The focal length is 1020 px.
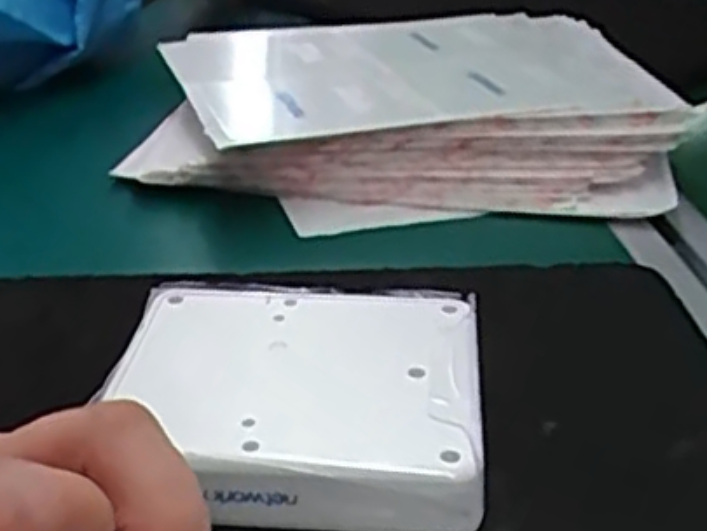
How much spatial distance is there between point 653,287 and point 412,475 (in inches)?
6.09

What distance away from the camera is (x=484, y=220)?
41.4 centimetres

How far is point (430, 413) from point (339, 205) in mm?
188

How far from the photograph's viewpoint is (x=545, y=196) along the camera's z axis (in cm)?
42.4

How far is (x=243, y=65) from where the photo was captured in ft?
1.543

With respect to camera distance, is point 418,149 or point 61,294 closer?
point 61,294

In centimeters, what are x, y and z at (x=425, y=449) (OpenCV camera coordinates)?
(1.7, 4.3, 23.6)

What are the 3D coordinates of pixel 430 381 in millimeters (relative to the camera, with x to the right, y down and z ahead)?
(20, 30, 261)

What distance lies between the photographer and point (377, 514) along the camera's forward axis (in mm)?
233

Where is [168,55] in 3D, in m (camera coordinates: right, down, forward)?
(-0.094, -0.107, 0.518)

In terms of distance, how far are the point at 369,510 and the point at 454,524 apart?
0.065ft

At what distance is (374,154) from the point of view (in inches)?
16.76

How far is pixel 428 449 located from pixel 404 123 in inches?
8.06

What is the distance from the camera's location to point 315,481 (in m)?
0.230

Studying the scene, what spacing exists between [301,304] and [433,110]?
6.21 inches

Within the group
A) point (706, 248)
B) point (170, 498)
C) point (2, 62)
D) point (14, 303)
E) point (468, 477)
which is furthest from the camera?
point (2, 62)

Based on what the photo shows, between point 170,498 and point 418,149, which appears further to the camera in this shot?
point 418,149

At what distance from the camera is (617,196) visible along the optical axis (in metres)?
0.423

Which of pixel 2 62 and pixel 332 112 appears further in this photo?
pixel 2 62

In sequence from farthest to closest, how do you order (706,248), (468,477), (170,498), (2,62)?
1. (2,62)
2. (706,248)
3. (468,477)
4. (170,498)

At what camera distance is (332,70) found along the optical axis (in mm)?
493

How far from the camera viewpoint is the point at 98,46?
0.578 metres

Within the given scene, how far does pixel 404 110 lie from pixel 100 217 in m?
0.138
